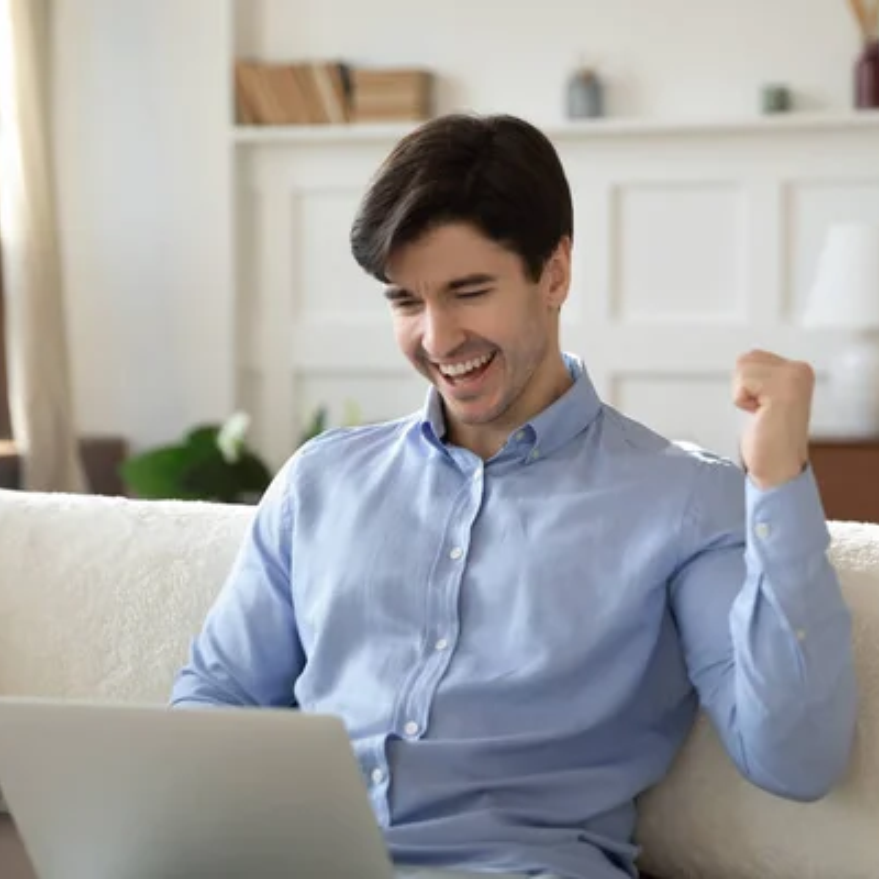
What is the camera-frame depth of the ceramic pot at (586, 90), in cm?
501.6
